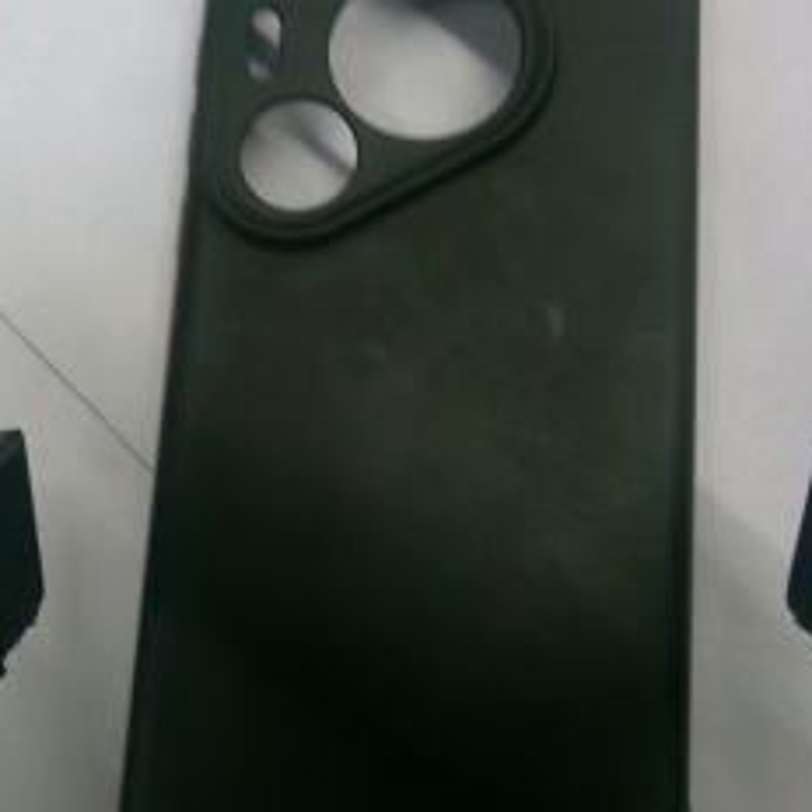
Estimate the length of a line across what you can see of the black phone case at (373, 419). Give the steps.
True size ≈ 7.8 cm
Opposite edges: (162, 416), (690, 424)
Apparent size = sqrt((690 - 162)^2 + (424 - 416)^2) = 528 px
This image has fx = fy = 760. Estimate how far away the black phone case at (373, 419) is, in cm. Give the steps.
Distance from the camera = focal length * true size / apparent size = 760 * 7.8 / 528 = 11.2 cm
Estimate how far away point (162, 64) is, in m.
0.13
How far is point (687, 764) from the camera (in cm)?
10.7
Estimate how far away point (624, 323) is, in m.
0.11
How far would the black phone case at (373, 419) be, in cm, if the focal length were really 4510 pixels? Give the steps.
Distance from the camera = focal length * true size / apparent size = 4510 * 7.8 / 528 = 66.6 cm
